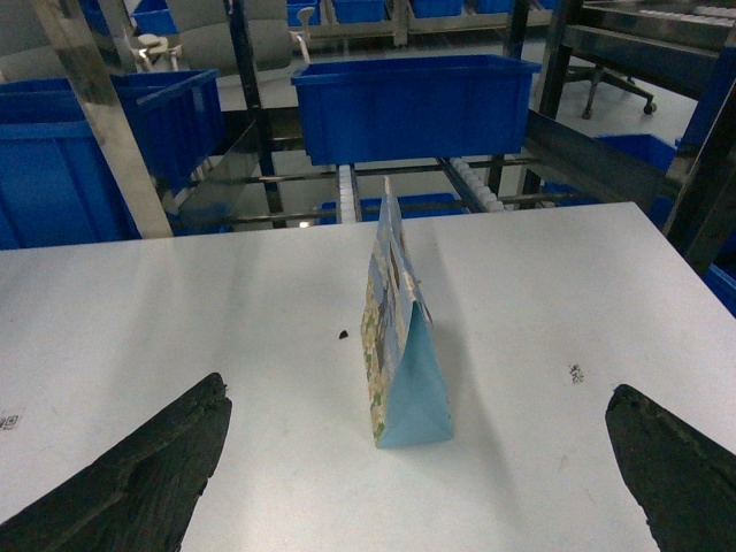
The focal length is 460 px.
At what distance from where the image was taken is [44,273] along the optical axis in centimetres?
50.3

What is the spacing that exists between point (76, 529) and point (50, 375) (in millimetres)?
427

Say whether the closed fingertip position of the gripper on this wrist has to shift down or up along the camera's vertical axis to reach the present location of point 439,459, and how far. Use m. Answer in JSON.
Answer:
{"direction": "down", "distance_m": 0.101}

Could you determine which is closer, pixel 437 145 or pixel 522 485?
pixel 522 485

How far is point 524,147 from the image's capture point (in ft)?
3.35

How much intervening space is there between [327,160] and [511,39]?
0.55m

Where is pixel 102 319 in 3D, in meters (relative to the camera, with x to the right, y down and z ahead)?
(-0.271, 0.032, 0.453)

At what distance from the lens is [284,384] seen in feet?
1.26

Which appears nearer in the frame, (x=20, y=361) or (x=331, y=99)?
(x=20, y=361)

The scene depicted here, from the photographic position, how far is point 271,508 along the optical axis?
0.31 m

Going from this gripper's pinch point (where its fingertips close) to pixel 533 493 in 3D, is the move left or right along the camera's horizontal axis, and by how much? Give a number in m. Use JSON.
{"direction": "right", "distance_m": 0.097}

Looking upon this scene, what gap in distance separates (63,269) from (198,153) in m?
0.51

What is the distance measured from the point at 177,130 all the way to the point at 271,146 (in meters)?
0.38

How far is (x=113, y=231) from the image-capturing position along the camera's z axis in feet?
1.97

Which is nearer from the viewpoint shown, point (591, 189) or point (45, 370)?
point (45, 370)

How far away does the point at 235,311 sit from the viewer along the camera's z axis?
0.45m

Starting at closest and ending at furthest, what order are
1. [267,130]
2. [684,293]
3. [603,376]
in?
1. [603,376]
2. [684,293]
3. [267,130]

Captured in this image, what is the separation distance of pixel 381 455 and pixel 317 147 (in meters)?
0.72

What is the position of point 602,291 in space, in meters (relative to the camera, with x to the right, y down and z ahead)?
(0.223, 0.004, 0.452)

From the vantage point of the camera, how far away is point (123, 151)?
46.8 centimetres

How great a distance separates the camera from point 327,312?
445 mm

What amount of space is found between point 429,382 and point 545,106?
1.07 metres

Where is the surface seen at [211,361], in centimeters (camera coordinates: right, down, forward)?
(-14.6, 6.6, 40.7)

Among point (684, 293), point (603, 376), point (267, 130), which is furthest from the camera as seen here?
point (267, 130)

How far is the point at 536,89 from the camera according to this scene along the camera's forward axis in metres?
1.14

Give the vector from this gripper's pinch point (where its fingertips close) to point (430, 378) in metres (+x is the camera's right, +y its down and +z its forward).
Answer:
(0.026, 0.036, 0.194)

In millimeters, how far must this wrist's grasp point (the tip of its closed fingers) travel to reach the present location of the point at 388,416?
222
